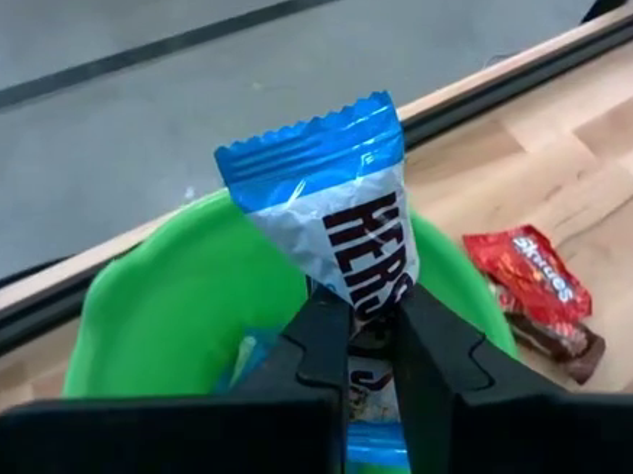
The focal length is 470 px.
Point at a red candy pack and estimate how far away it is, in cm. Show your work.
Position in the image: (512, 254)
Opposite edges: (493, 234), (577, 320)
Size in the image = sqrt((577 - 493)^2 + (320 - 234)^2) = 120 px
Actual size: about 8.1 cm
Distance = focal length * actual size / size in the image = 470 * 8.1 / 120 = 31.7 cm
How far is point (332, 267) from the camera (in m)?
0.089
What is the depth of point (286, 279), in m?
0.261
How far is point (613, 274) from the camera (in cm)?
35.6
